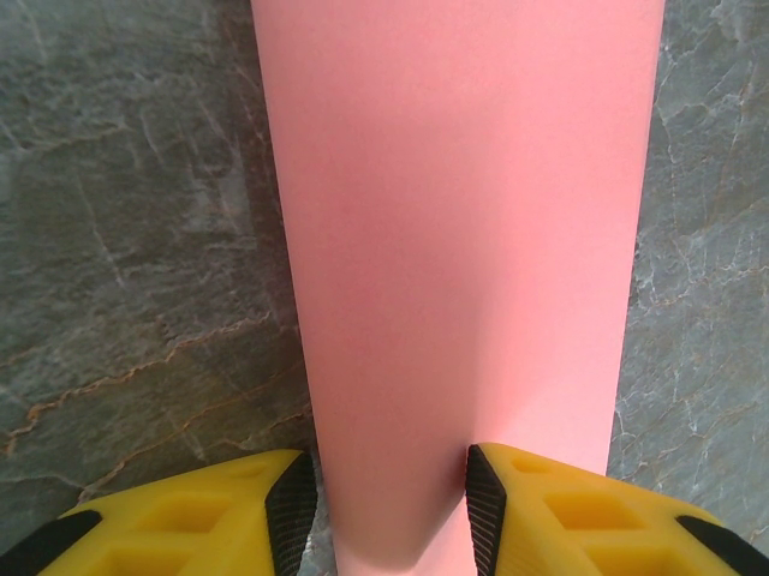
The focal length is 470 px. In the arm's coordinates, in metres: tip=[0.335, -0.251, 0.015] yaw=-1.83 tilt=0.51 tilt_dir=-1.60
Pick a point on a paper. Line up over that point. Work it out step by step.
Paper: pixel (463, 240)
Where the gripper would land: (384, 463)
Error right in the image ≈ 0.016 m
Error up in the image ≈ 0.044 m
Image right, in the arm's axes = (cos(yaw), sin(yaw)) = (cos(-1.83), sin(-1.83)) = (-0.256, -0.967)
Image up, in the arm's axes = (-sin(yaw), cos(yaw)) = (0.967, -0.256)
Move = error right · image right + error up · image up = 0.016 · (-0.256, -0.967) + 0.044 · (0.967, -0.256) = (0.038, -0.027) m
Target = tip + move = (0.335, -0.251) + (0.038, -0.027) = (0.373, -0.278) m
Length of the move = √(0.038² + (-0.027)²) = 0.047 m
Already lined up (within 0.02 m)? 0.047 ≥ 0.02, so no
